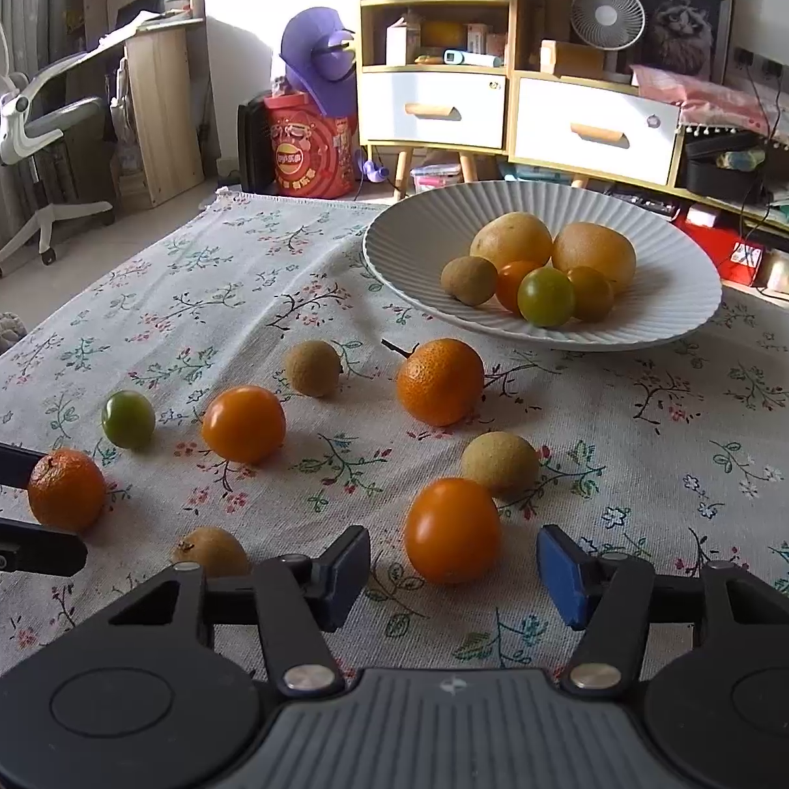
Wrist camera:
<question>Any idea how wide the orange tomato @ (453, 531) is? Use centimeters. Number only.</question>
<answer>3.0</answer>
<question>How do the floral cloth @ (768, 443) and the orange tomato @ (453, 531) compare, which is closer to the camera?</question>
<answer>orange tomato</answer>
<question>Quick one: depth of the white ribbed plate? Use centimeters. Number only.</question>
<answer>24.9</answer>
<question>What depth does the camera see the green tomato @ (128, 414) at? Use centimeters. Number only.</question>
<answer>18.1</answer>
